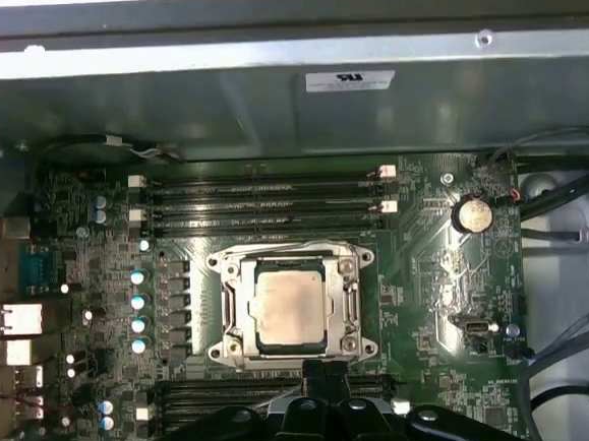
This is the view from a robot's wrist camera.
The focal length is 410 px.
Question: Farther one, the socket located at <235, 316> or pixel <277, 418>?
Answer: socket located at <235, 316>

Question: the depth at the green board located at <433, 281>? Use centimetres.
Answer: 24.5

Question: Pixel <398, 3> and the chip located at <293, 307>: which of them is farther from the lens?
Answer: chip located at <293, 307>

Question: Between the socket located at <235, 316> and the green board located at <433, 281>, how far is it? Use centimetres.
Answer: 12.2

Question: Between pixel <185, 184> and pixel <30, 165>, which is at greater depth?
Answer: pixel <185, 184>

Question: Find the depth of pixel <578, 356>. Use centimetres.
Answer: 25.3

